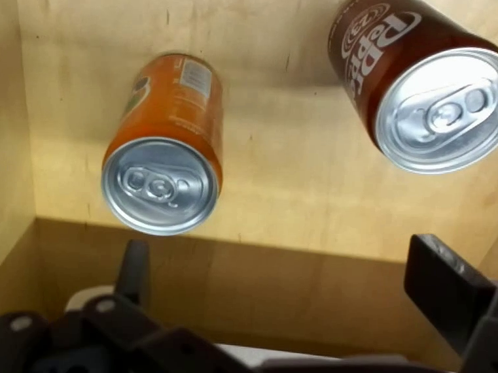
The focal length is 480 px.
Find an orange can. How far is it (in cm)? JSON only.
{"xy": [184, 109], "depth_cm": 22.3}
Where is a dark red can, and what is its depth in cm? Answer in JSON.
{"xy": [393, 44], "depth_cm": 19.5}
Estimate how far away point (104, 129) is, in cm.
32.3
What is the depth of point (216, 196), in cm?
21.9
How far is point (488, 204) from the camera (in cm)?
33.1
